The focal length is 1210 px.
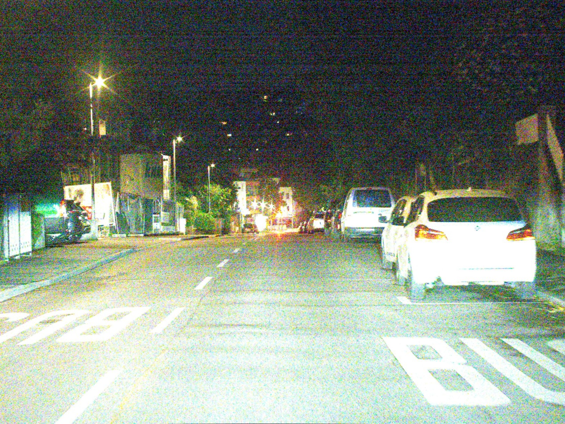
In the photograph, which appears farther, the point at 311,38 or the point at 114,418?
the point at 311,38

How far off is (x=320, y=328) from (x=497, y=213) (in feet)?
15.8

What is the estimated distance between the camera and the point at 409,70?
152 feet

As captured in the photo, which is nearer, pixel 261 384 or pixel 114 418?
pixel 114 418

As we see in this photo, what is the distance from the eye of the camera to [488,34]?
34603 millimetres

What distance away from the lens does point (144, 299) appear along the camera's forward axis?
57.9 feet

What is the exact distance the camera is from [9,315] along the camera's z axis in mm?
16248

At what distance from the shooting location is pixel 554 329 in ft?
43.6

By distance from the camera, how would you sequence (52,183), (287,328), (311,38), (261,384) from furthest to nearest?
1. (311,38)
2. (52,183)
3. (287,328)
4. (261,384)

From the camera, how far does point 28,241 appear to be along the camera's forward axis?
1144 inches

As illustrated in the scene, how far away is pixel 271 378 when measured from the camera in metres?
9.74

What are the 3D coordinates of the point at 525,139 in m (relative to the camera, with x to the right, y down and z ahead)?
(6.28, -1.85, 31.32)

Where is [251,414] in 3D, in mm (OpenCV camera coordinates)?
(-210, 1345, 8110)

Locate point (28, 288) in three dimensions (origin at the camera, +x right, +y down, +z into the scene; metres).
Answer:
(-4.26, 1.26, 20.17)

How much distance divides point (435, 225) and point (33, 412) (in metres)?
9.51

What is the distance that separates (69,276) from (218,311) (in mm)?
9173

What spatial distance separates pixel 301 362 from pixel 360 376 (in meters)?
0.82

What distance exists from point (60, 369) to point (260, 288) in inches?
331

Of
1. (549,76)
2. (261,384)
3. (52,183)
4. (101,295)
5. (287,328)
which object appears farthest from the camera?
(52,183)

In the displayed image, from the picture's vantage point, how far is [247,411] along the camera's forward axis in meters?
8.23

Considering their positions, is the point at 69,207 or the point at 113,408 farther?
the point at 69,207

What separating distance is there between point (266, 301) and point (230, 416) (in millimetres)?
8386

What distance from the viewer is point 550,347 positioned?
38.8ft
